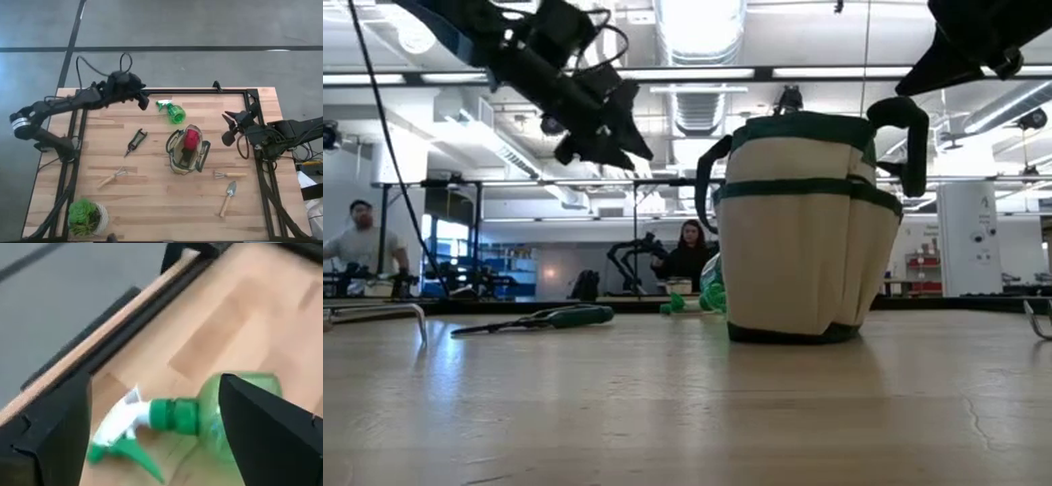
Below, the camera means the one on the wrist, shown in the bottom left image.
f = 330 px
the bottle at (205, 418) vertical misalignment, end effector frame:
Down: 11.2cm
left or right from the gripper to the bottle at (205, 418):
Right
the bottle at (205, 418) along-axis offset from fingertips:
14.2cm
